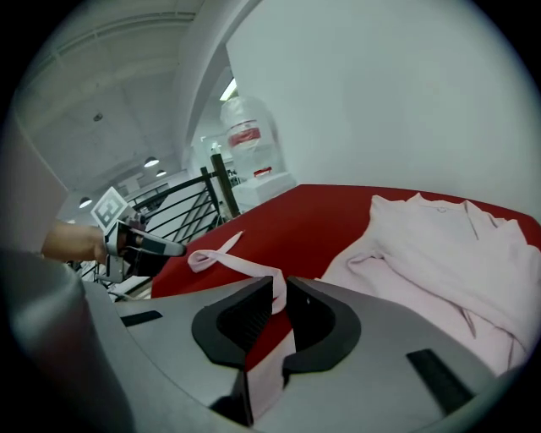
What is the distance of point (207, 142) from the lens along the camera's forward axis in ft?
11.254

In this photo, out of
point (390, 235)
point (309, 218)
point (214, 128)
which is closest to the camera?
point (390, 235)

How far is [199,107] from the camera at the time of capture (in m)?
1.575

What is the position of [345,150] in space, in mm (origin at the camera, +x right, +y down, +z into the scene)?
(301, -279, 485)

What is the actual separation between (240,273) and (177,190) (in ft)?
6.395

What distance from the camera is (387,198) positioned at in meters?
0.342

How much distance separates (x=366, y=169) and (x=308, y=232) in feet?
1.332

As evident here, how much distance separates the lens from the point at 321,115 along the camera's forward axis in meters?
0.478

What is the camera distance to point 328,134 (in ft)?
1.648

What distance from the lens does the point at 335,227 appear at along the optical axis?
0.952 ft

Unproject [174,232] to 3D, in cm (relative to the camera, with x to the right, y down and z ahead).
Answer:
(-227.5, 38.6, 243.0)

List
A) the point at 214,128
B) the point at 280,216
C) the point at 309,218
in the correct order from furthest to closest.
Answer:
the point at 214,128, the point at 280,216, the point at 309,218

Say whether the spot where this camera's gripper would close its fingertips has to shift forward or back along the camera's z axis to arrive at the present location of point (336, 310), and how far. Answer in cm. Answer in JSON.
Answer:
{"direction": "back", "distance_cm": 5.5}

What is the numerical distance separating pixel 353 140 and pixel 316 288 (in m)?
0.586

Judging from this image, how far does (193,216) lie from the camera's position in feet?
9.008

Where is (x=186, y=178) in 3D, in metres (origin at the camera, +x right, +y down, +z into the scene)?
(-3.673, -1.518, 4.536)

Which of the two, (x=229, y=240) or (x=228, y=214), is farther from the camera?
(x=228, y=214)

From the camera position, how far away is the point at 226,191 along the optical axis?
80.27 inches

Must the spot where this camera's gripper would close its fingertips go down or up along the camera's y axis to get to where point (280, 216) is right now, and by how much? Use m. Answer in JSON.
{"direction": "up", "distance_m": 0.047}

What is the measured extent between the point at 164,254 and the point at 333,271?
273 mm

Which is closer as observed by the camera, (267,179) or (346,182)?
(346,182)

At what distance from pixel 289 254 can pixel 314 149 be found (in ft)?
1.830

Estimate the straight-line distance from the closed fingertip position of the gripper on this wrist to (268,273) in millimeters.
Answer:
110

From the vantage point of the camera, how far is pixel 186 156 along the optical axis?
147.27 inches

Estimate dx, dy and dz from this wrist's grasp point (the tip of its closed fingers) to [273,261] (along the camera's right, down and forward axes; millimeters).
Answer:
(2, 38, 135)

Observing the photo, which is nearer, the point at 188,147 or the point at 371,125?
the point at 371,125

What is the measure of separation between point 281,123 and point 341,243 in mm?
726
